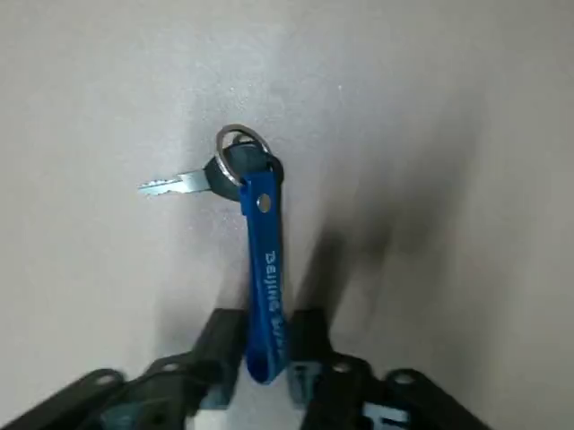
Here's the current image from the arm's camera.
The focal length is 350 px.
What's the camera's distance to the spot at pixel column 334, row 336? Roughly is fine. 170mm.
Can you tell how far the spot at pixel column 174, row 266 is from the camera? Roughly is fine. 165mm.
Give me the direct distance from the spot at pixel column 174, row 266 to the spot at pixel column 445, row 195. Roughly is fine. 132mm.
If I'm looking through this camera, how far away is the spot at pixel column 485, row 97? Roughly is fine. 155mm.
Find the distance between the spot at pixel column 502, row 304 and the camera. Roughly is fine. 169mm.
